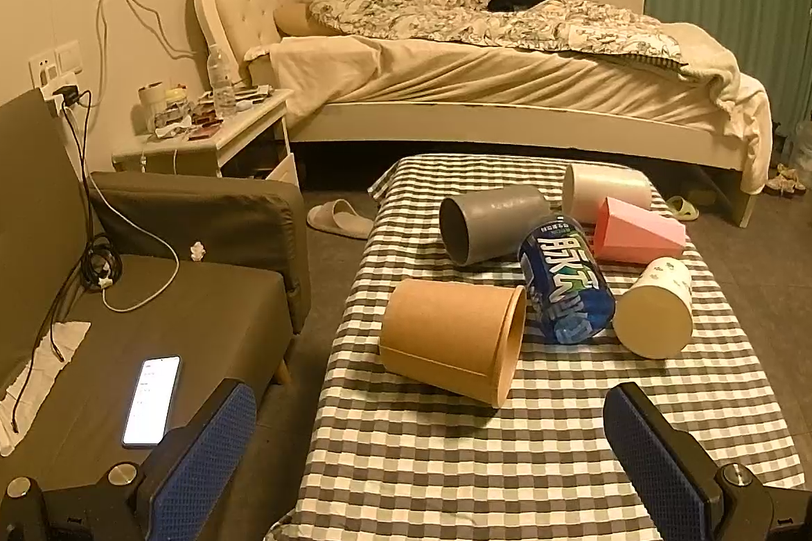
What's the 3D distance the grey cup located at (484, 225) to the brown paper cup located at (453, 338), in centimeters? 15.9
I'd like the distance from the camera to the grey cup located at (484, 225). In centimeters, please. 40.3
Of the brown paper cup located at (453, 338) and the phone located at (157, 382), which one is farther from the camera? phone
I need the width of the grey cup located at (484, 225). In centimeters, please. 6.7
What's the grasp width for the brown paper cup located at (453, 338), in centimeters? 7.3
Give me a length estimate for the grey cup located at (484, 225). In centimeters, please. 11.5
